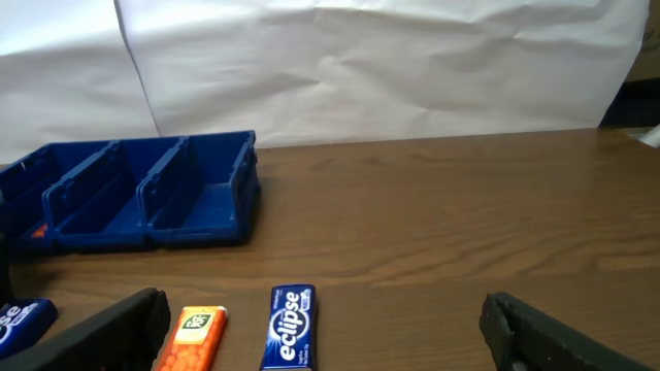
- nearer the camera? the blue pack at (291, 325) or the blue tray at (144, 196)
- The blue pack
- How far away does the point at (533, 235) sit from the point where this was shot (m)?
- 0.370 meters
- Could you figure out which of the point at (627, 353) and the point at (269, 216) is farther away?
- The point at (269, 216)
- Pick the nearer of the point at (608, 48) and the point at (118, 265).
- The point at (118, 265)
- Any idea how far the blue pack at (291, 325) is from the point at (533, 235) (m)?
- 0.283 meters
